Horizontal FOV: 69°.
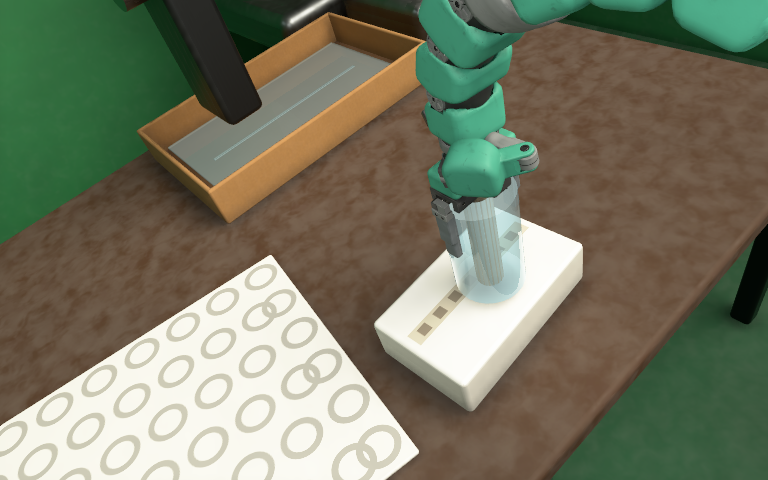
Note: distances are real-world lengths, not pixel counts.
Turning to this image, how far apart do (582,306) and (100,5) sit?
7.008 ft

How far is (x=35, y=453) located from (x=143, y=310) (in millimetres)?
300

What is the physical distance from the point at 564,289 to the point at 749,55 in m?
2.057

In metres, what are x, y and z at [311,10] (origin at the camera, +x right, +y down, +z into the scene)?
(-0.210, -0.666, 1.622)

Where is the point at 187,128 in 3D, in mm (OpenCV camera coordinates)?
(-529, -300, 1505)

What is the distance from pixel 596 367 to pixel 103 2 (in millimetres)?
2215

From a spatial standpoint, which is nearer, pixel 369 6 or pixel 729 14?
pixel 729 14

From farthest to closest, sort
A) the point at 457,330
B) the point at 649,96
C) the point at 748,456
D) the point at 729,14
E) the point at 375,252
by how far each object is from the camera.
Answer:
the point at 748,456, the point at 649,96, the point at 375,252, the point at 457,330, the point at 729,14

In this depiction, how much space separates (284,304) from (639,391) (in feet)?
3.358

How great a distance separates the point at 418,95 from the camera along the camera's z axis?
1.402 metres

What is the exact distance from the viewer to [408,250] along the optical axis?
3.450ft

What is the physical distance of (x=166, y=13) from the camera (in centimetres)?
103.4

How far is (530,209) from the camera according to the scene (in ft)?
3.434

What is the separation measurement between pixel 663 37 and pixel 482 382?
7.757 ft

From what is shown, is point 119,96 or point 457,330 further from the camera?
point 119,96

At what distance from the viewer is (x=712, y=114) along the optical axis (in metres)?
1.101

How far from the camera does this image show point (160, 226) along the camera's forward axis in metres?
1.293

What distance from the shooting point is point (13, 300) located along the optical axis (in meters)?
1.239

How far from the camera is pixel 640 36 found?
8.557 feet

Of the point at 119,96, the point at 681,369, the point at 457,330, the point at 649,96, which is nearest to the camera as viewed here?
the point at 457,330

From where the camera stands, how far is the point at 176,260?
119.6 centimetres

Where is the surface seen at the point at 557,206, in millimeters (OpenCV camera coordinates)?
(321, -62, 1035)
